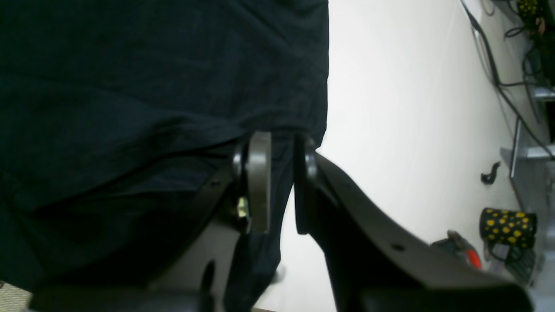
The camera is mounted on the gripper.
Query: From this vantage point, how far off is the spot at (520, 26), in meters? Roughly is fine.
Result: 0.76m
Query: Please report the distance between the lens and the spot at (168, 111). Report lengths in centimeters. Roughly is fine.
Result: 20cm
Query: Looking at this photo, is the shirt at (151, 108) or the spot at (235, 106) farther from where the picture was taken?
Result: the spot at (235, 106)
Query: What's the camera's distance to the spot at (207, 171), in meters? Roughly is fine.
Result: 0.21m
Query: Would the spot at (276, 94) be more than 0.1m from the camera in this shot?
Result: yes
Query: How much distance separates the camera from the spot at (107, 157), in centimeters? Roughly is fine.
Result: 17cm
